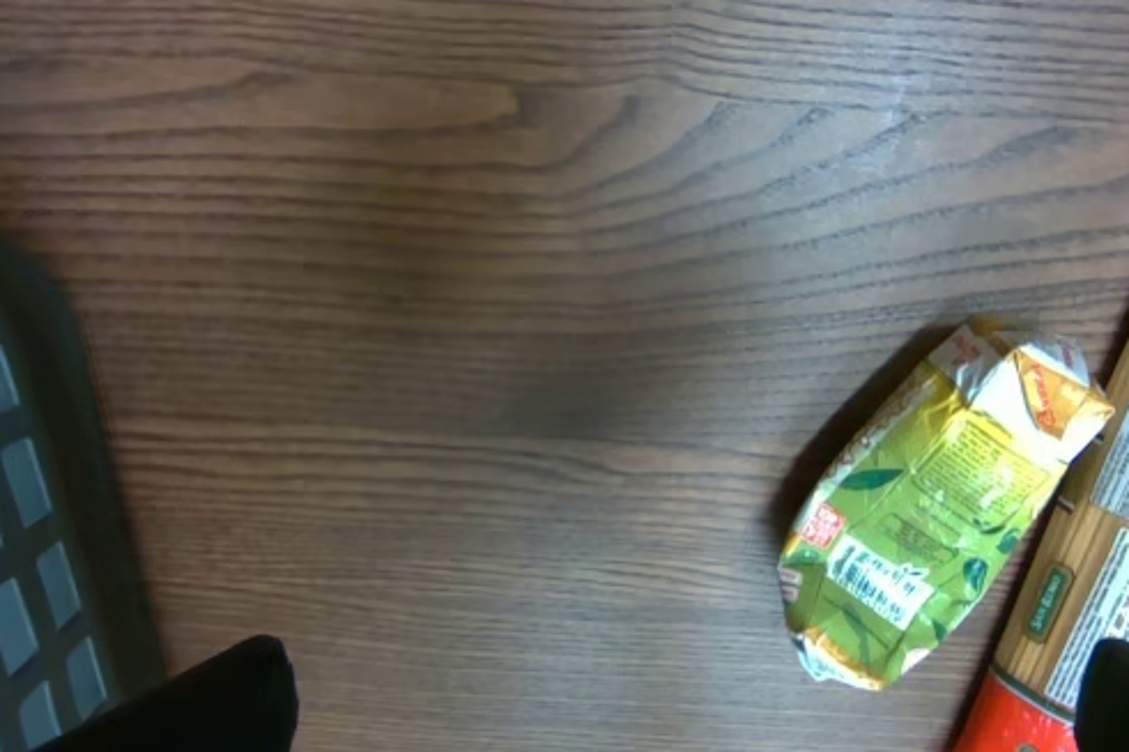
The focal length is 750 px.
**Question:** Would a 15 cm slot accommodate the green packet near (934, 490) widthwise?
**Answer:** yes

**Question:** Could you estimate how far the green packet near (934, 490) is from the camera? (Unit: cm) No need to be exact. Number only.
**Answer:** 24

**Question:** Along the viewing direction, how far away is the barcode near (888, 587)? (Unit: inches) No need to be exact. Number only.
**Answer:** 10

